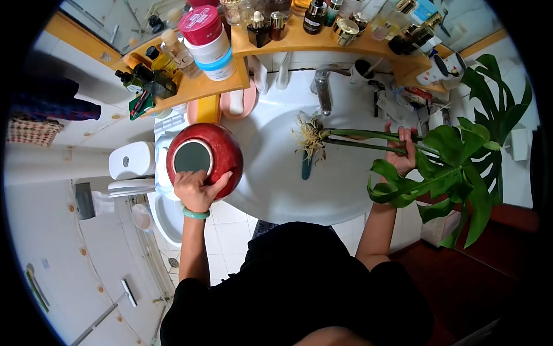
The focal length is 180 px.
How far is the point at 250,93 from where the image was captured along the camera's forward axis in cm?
51.1

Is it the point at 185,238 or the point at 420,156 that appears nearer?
the point at 420,156

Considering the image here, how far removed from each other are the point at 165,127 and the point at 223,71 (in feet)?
1.190

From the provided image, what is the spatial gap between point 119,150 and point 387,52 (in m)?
1.134

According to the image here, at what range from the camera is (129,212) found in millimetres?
1133

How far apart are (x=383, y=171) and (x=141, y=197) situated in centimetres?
198.5

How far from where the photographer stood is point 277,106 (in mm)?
544

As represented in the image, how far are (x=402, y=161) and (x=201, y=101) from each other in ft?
1.911

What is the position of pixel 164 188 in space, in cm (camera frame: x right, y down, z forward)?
(-36.3, 5.8, 50.2)

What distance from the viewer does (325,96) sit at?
0.470 meters

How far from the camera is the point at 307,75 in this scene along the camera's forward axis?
548 mm

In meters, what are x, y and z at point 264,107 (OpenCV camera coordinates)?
(-0.029, -0.204, 0.544)

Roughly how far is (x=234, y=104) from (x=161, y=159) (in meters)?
0.298

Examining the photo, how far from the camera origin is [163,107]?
14.40 inches

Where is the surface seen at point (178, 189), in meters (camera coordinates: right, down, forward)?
(-0.203, 0.039, 0.337)

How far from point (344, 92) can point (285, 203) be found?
439mm

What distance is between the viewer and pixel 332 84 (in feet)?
1.781

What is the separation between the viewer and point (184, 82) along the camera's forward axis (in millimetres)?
359

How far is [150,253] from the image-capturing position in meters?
1.271
